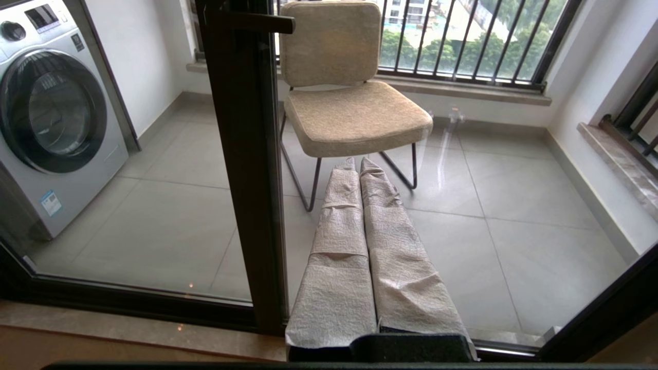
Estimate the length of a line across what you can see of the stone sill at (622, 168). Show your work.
Actual span ≈ 11.9 cm
Edges: (615, 175), (635, 158)
Span in pixels = √((635 − 615)² + (175 − 158)²) = 26 px
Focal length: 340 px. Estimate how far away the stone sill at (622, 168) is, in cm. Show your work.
Depth = focal length × actual span ÷ span in pixels = 340 × 11.9 ÷ 26 = 155.6 cm
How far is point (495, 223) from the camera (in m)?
1.63
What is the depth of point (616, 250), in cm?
152.2
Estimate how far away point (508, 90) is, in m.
2.09
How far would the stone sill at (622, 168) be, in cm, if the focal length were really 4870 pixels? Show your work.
Depth = focal length × actual span ÷ span in pixels = 4870 × 11.9 ÷ 26 = 2229.0 cm
